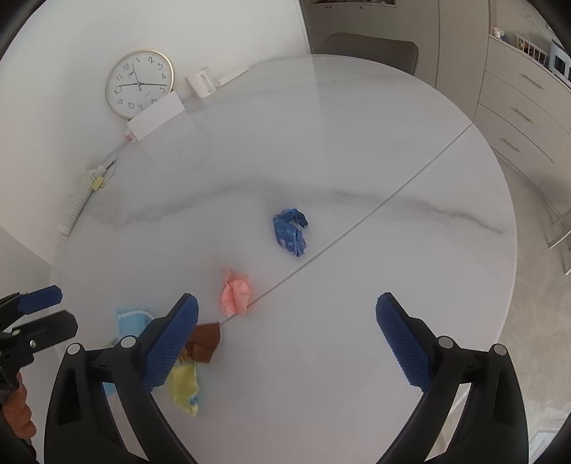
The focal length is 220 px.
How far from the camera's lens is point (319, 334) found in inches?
8.11

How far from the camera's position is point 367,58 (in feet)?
1.861

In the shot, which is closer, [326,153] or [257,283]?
[257,283]

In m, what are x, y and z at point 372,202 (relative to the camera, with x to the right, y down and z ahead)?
(0.112, -0.038, 0.272)

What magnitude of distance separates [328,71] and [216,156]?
451 millimetres

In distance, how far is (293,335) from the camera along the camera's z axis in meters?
0.211

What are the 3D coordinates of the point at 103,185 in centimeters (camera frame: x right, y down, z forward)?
(-56.0, -14.6, 50.8)

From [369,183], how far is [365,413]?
28.1cm

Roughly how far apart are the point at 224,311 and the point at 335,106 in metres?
0.436

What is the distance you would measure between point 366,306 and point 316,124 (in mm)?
330

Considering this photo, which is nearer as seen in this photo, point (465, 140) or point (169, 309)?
point (169, 309)

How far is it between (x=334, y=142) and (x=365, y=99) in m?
0.187

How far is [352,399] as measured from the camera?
0.163 meters

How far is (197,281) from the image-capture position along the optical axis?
267 millimetres

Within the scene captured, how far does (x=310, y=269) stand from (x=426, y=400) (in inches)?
8.07

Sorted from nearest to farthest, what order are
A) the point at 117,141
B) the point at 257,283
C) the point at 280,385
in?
1. the point at 280,385
2. the point at 257,283
3. the point at 117,141

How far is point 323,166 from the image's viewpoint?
32.2cm

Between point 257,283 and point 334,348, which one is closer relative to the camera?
point 334,348

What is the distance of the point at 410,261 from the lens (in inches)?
8.74

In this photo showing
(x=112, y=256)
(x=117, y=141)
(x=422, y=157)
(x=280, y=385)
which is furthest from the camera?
(x=117, y=141)

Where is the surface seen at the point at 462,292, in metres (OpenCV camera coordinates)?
(0.200, 0.067, 0.186)

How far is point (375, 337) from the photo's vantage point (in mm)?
191

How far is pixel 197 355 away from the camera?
0.661ft
